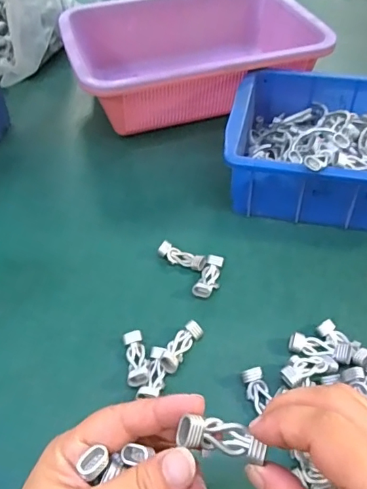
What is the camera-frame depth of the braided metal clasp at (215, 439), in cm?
22.1
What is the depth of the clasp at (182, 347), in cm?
35.4
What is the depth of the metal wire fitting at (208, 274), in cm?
40.7
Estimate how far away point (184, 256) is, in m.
0.416
